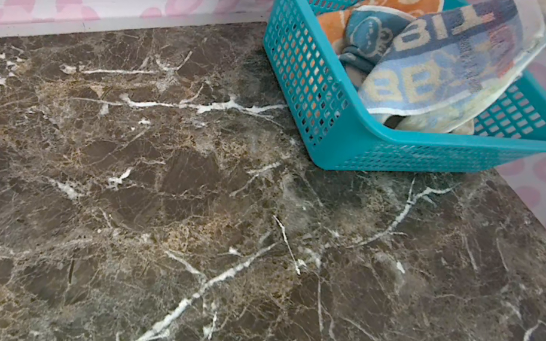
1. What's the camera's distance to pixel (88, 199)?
Looks like 31.0 centimetres.
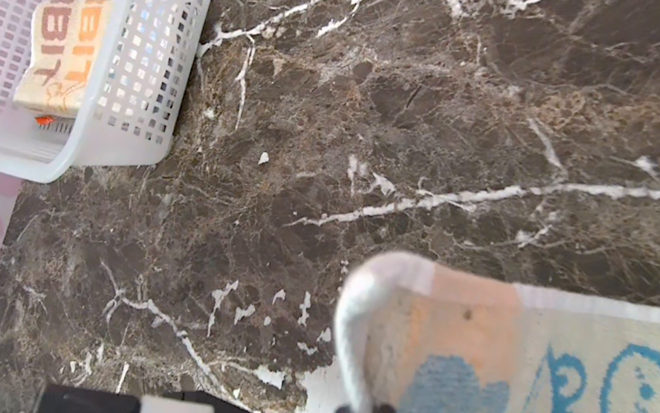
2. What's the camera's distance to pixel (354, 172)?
Looks like 34.8 centimetres.
